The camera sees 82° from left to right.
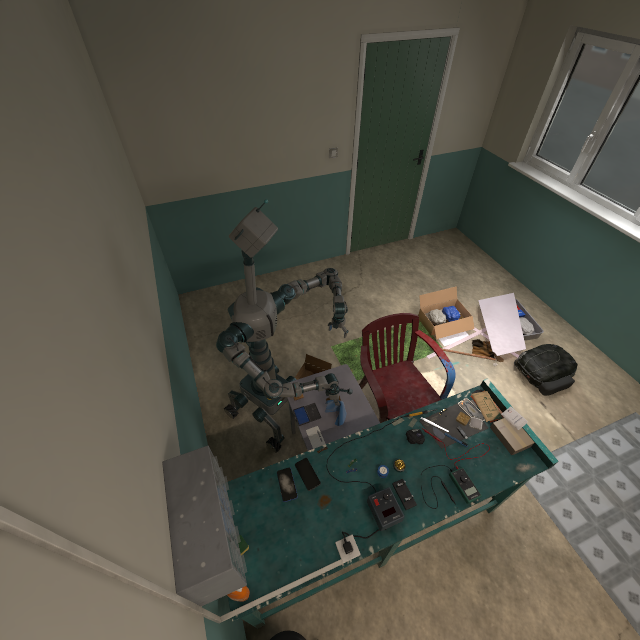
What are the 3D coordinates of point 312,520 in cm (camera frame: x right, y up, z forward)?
(-3.4, -91.5, 167.3)

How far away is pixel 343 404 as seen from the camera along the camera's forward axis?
2.149 meters

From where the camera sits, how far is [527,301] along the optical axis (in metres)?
3.750

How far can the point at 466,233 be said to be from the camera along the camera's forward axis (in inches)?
178.47

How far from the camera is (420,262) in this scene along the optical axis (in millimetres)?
4182

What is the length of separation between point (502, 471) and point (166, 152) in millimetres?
3110

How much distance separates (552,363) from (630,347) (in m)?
0.691

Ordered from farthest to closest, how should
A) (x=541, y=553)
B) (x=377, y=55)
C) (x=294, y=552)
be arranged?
(x=377, y=55), (x=541, y=553), (x=294, y=552)

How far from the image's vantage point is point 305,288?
221.1 centimetres

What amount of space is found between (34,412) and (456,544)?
2.449 m

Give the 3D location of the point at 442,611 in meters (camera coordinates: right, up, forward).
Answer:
(0.679, -1.617, 2.034)

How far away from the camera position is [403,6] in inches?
109.08

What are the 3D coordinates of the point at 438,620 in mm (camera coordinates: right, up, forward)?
(649, -1645, 2007)

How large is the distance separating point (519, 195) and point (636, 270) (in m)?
1.274

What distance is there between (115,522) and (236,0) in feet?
9.802

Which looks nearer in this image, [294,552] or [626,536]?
[294,552]

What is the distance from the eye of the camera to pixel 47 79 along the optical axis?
3.969 feet

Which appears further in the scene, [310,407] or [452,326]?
[452,326]

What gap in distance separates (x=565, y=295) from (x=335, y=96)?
2.777 metres

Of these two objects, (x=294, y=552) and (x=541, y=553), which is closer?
(x=294, y=552)

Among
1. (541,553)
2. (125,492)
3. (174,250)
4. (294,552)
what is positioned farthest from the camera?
(174,250)

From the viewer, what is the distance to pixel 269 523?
166.3cm

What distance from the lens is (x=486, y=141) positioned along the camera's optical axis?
387.6 centimetres
